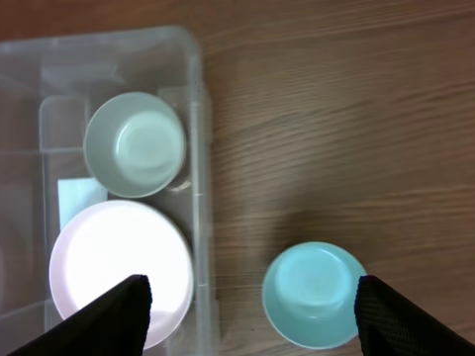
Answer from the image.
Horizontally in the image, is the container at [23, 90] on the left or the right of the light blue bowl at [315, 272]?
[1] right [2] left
2
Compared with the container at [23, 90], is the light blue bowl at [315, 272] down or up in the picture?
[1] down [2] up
1
